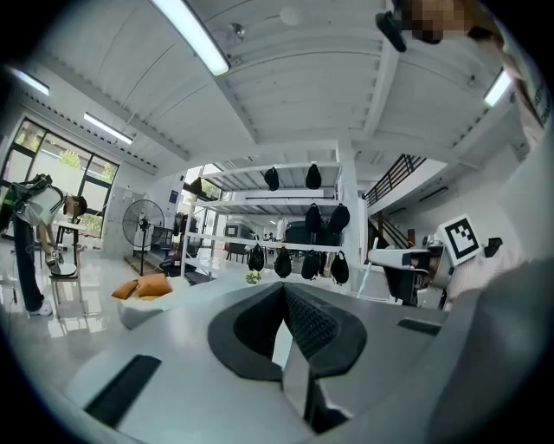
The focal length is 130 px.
<question>Along the viewing direction, how far away is point [261, 183]?</question>
<answer>188 centimeters.</answer>
<question>For the log: distance between point [227, 265] and point [194, 293]?</question>
<answer>102 centimeters.</answer>
<question>How far back from the lens is point [170, 171]?</question>
<answer>302 centimeters.</answer>
<question>Say how far point [240, 134] is from point [248, 173].</question>
<answer>115 centimeters.</answer>
<question>Give me the range from the camera to point [194, 293].</question>
<answer>66 centimeters.</answer>
<question>Please tell me the depth of point [227, 265] as seen from the camera.</question>
<answer>164 centimeters.</answer>
<question>What depth would a depth sensor at the camera report for point [240, 134]?</question>
<answer>212 centimeters.</answer>
